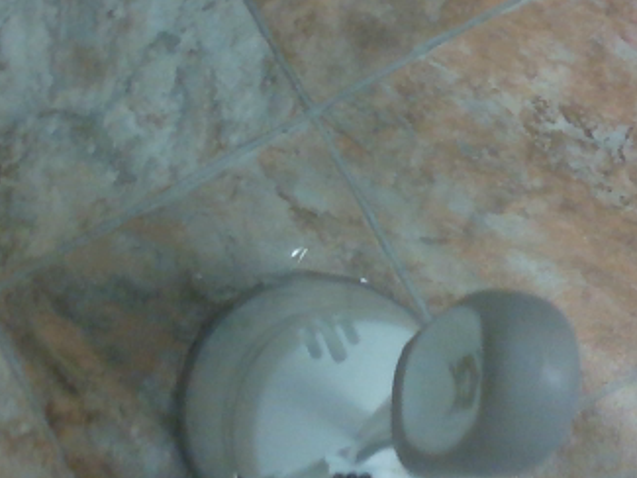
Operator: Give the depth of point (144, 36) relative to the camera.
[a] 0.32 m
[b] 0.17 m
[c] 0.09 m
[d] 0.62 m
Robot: d
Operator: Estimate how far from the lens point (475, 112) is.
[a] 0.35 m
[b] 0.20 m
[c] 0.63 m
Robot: c
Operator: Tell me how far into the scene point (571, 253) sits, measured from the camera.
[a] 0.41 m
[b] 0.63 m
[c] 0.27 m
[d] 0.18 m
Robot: b
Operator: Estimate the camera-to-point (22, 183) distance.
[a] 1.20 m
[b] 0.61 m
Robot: b
